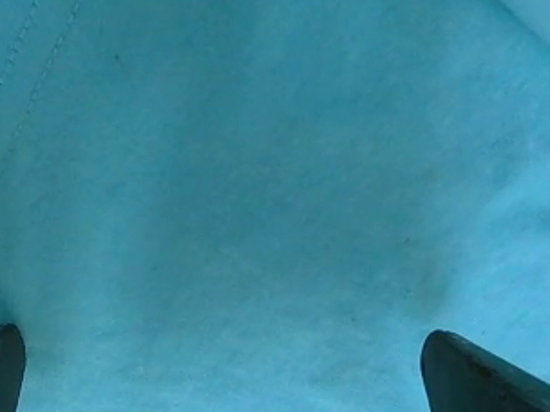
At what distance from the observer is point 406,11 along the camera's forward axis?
0.14 metres

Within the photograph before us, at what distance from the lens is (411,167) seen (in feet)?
0.49

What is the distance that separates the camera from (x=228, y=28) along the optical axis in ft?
0.43

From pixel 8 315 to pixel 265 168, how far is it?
0.205ft

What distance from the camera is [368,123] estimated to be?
0.469 ft

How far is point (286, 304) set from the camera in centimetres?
15.6

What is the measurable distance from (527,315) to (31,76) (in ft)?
0.40

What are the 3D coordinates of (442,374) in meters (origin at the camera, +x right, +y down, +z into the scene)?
(0.033, 0.034, 0.140)

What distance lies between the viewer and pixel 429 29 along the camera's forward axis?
0.14 metres

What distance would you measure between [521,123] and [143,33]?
78 mm

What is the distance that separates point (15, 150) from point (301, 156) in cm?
5.5

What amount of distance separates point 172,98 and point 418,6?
0.05 m

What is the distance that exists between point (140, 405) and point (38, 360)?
2.6 centimetres

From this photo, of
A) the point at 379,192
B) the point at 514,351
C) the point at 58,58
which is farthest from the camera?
the point at 514,351

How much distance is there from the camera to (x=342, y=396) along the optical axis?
17.0cm

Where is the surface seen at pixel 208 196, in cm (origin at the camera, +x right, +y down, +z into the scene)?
(-1.3, -0.2, 14.3)

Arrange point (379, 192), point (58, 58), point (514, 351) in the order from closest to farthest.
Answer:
point (58, 58)
point (379, 192)
point (514, 351)

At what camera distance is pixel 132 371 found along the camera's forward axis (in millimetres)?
156

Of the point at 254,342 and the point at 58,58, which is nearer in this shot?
the point at 58,58

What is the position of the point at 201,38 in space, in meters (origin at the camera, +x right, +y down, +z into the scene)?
(-0.014, -0.030, 0.130)

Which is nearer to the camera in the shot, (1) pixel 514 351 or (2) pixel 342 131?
(2) pixel 342 131

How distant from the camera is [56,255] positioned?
0.464 ft
